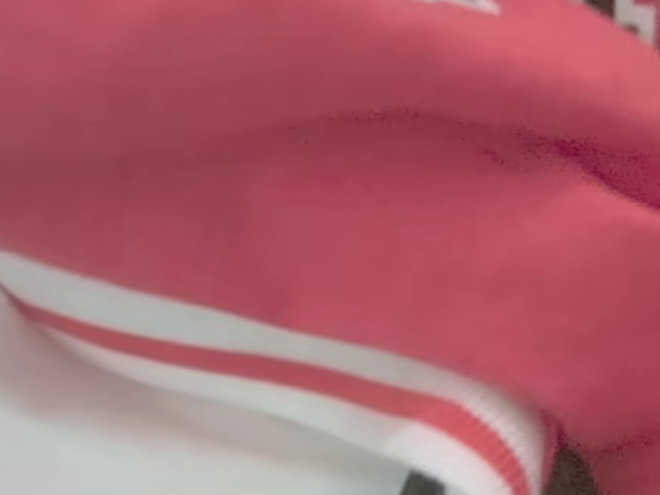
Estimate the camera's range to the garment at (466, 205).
8 centimetres, roughly.

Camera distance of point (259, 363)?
The depth is 9 centimetres.

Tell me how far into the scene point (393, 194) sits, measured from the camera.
Its depth is about 9 centimetres.

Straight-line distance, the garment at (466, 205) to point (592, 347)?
I get 2 centimetres.

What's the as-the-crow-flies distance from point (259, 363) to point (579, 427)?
Estimated: 4 centimetres.

